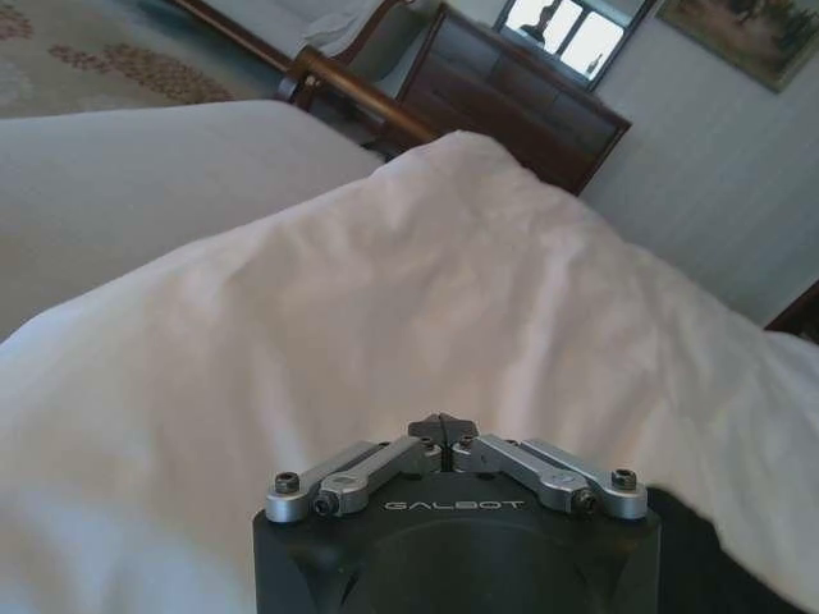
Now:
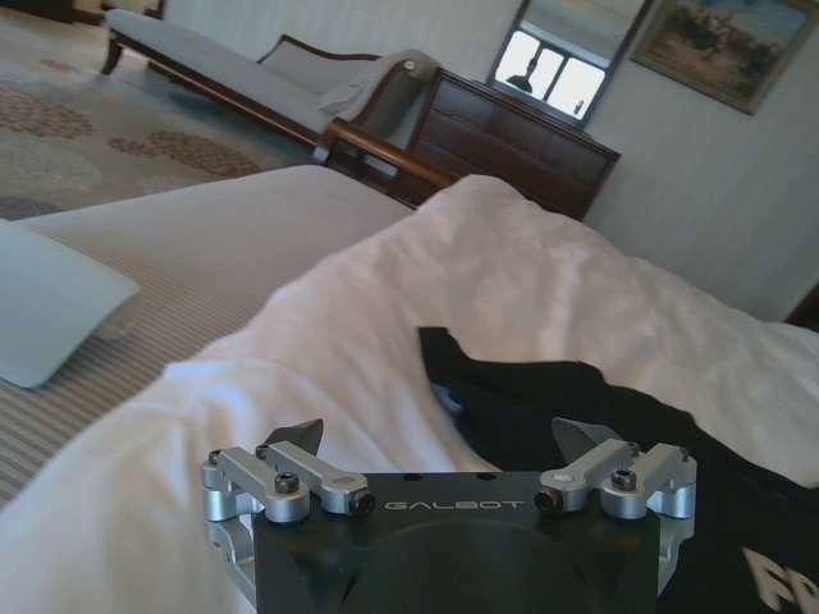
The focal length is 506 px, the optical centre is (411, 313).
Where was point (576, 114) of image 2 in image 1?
[588, 74]
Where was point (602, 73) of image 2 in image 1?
[620, 31]
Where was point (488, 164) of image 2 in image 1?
[485, 119]
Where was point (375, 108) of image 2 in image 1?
[367, 43]
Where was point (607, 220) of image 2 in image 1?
[605, 196]
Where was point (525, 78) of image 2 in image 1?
[538, 29]
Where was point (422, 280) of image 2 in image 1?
[332, 292]
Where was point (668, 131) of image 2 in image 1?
[685, 103]
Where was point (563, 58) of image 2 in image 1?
[583, 10]
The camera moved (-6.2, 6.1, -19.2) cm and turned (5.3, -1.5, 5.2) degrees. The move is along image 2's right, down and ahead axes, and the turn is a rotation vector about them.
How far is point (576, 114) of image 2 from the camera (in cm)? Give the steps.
In image 1: (588, 74)
Lens distortion: small
Without the rotation = (588, 74) rotated by (-5.3, 1.5, -5.2) degrees = (576, 112)
Shift in y = 112 - 114 = -2 px, too small to triangulate
Depth: about 316.5 cm
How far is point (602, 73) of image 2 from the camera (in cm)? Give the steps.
In image 1: (620, 31)
Lens distortion: small
Without the rotation = (620, 31) rotated by (-5.3, 1.5, -5.2) degrees = (602, 70)
Shift in y = 70 - 73 = -3 px, too small to triangulate
Depth: about 306.0 cm
